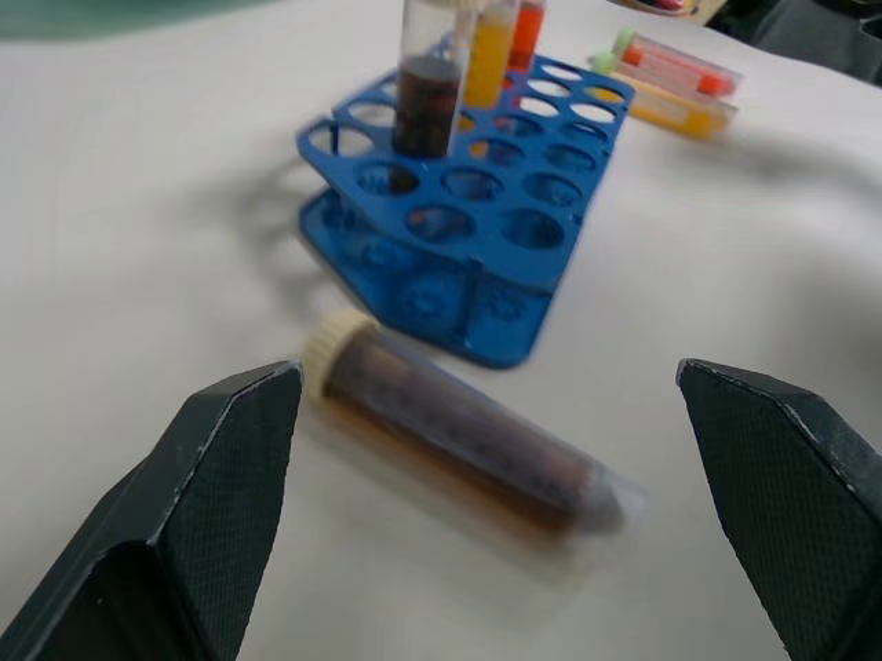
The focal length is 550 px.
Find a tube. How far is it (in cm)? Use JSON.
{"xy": [365, 378], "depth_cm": 17.9}
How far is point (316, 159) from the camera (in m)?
0.23
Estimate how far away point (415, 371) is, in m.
0.18
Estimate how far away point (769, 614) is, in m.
0.07
